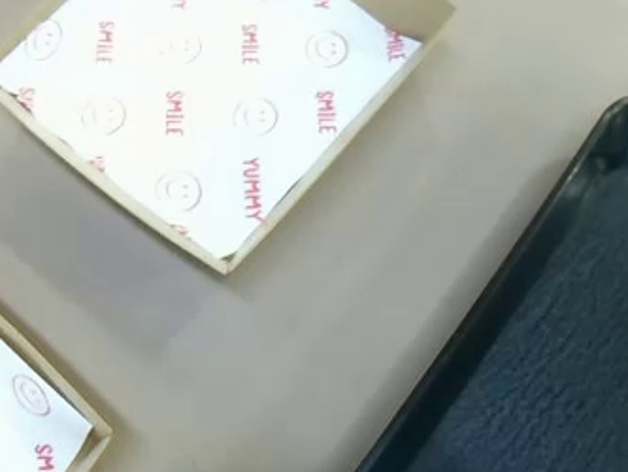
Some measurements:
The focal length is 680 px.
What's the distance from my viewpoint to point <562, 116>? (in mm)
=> 287
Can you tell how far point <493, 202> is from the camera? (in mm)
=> 272
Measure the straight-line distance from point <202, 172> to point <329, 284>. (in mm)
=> 63
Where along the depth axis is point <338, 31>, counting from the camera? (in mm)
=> 278
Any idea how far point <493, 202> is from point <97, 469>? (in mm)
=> 185
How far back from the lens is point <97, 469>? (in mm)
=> 231
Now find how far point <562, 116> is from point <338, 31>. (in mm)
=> 104
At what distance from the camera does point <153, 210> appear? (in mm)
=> 249
